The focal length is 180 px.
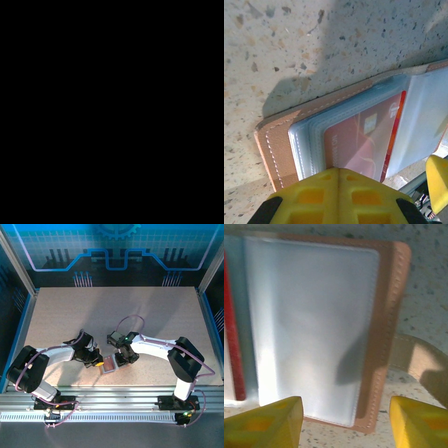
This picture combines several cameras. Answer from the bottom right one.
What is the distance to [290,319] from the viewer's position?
0.296ft

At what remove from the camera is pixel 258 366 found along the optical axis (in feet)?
0.346

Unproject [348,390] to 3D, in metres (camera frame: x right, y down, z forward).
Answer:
(0.007, 0.030, 0.100)

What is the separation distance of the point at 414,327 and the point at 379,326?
31 millimetres

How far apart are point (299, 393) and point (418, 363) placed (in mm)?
68

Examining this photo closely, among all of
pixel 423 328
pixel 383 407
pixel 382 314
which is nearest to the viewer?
pixel 382 314

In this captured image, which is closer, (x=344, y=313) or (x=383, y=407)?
(x=344, y=313)

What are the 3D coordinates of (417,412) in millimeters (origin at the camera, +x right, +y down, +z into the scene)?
(32, 30, 70)

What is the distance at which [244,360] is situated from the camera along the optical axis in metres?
0.103

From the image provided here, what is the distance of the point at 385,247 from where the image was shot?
71mm

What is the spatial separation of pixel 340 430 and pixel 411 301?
104 mm

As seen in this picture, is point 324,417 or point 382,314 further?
point 324,417

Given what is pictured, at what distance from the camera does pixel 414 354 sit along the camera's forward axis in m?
0.096

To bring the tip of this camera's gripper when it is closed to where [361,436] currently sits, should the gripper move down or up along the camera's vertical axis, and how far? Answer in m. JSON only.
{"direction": "down", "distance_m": 0.040}

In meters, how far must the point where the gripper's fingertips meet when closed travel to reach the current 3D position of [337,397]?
0.011

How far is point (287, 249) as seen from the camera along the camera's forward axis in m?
0.080

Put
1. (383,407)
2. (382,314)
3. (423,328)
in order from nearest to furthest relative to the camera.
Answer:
(382,314) → (423,328) → (383,407)

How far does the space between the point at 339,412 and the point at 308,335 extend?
0.050 m

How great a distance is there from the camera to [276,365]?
10.2cm

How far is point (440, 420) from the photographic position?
6.7cm

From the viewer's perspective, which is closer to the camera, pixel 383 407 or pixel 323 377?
pixel 323 377

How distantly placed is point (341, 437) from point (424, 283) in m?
0.121

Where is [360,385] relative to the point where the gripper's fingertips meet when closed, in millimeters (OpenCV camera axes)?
(8, -9, 5)

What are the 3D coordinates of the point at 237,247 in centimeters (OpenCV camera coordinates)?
(-4.4, -3.9, 8.3)

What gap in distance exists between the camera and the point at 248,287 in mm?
89

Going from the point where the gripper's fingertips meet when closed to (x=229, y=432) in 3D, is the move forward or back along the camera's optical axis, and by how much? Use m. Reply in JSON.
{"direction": "back", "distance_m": 0.032}

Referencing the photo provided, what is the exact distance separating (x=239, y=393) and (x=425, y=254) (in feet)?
0.418
